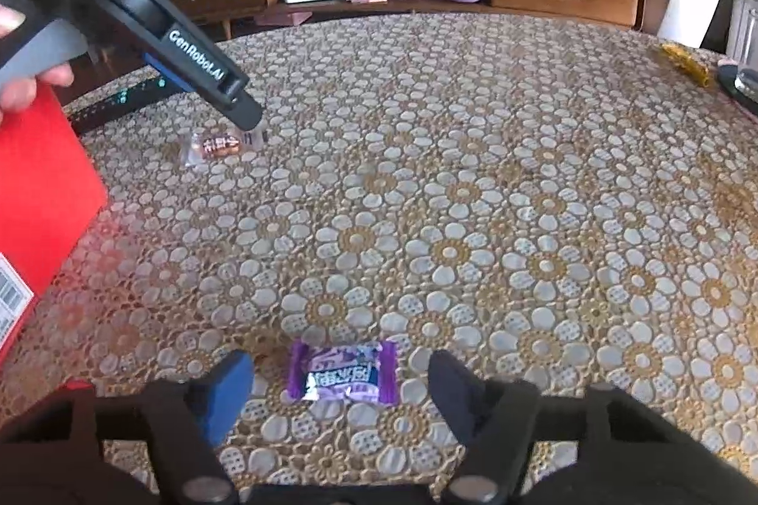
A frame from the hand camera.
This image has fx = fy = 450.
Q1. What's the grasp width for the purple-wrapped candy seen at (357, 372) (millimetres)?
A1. About 22mm across.

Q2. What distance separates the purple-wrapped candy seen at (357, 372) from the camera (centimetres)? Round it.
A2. Somewhere near 17cm.

